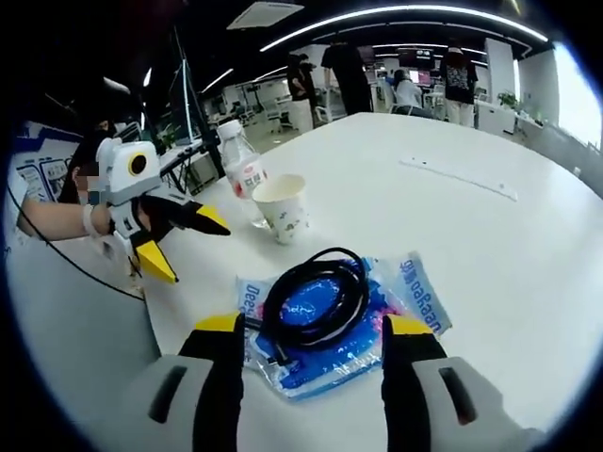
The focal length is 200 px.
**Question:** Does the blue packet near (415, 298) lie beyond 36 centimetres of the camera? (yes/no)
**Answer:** no

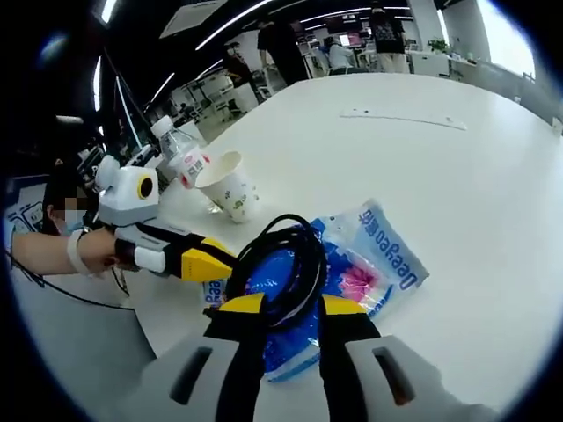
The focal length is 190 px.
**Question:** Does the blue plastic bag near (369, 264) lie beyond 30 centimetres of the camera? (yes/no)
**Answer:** no

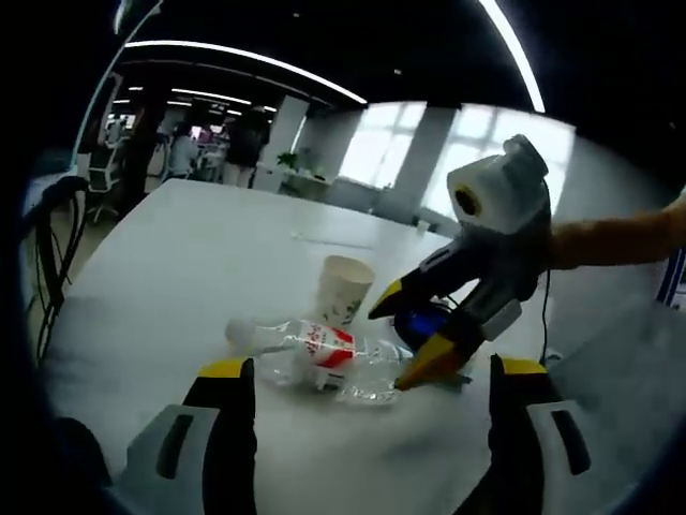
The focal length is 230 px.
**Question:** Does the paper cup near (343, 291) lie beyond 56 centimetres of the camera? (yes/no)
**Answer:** no

